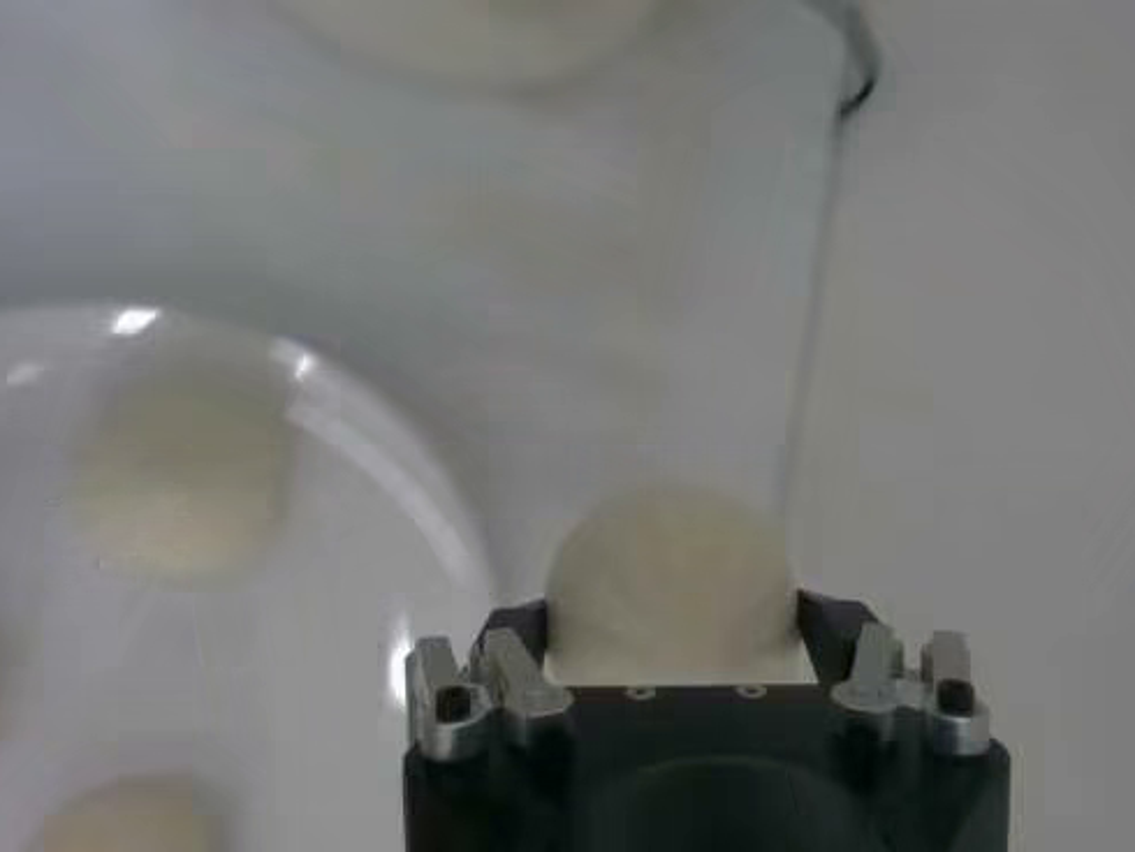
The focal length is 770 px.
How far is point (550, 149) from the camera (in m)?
0.42
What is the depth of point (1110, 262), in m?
0.65
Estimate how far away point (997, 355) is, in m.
0.58
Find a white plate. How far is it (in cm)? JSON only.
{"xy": [232, 684], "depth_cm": 34.1}
